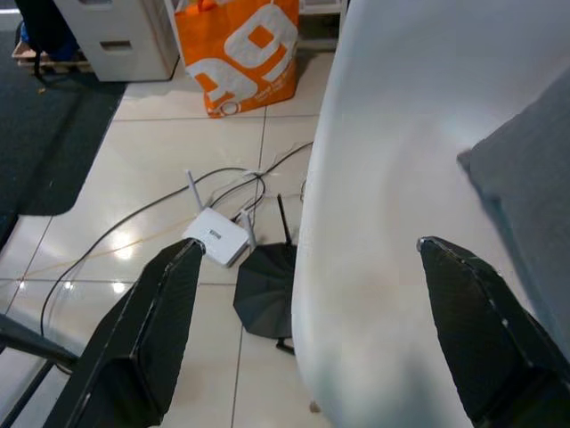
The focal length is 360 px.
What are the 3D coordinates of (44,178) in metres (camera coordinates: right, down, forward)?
(-0.697, -0.095, 1.041)

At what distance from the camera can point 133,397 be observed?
0.234 ft

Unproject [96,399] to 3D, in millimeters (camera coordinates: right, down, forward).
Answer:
(-33, 32, 62)

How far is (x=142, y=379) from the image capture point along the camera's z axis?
0.228 ft

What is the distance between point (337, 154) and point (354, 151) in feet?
0.076

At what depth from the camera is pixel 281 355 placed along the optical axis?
76.6 cm

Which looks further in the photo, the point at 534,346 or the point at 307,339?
the point at 307,339

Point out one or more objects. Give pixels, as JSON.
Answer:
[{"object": "tiled floor", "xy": [117, 178]}]

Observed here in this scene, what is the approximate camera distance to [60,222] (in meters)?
0.958

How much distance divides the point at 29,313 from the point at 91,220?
25.4 cm

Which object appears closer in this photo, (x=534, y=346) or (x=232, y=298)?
(x=534, y=346)

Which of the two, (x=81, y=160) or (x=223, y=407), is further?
(x=81, y=160)

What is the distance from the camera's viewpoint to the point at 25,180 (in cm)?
104.0

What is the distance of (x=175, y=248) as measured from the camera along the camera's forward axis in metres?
0.098

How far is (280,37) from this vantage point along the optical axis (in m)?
1.007

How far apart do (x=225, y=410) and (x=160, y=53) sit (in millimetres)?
1052

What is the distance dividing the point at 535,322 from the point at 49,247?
3.505 feet

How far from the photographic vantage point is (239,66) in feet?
3.316
